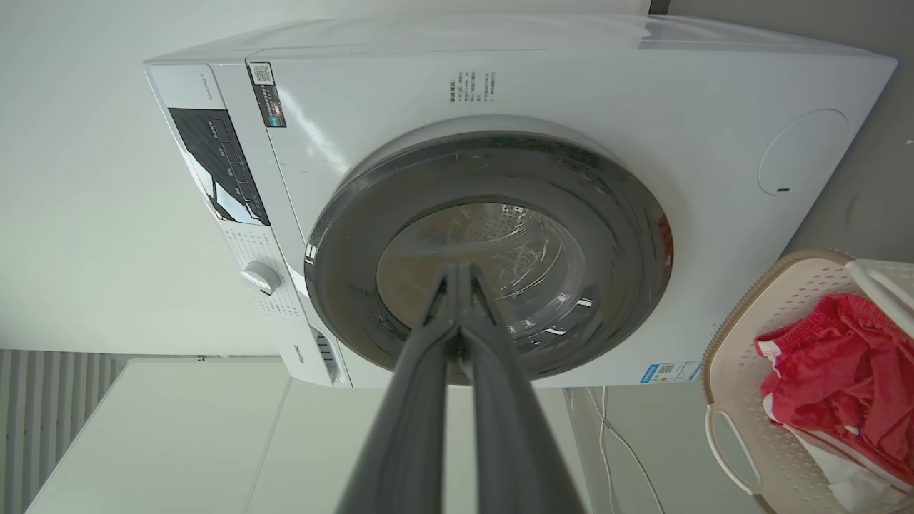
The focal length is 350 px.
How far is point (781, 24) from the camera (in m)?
0.517
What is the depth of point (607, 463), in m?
1.232
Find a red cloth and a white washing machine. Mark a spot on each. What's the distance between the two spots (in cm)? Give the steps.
Red cloth: at (839, 383), depth ≈ 37.0 cm
White washing machine: at (591, 152), depth ≈ 33.9 cm
Difference in the image plane ≈ 38.6 cm
Depth difference = 37.0 − 33.9 = 3.1 cm
Distance = √(difference in the image plane² + depth difference²) = √(38.6² + 3.1²) = 38.7 cm
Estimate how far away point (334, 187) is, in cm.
43.2
